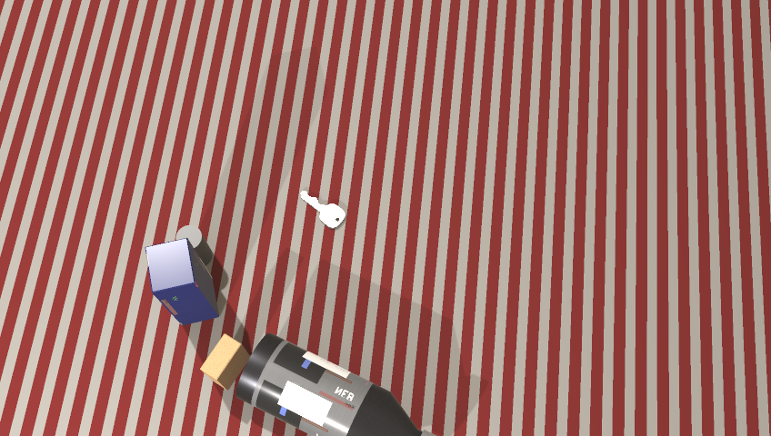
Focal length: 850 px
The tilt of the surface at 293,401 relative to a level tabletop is 29°.
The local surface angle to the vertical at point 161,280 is 90°.
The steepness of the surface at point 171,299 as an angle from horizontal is 90°.
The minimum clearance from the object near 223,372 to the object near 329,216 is 0.142 m.
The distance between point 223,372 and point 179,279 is 0.093 m.
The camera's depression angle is 70°.
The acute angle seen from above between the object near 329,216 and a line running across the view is 38°.
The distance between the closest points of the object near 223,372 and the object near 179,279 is 0.032 m.
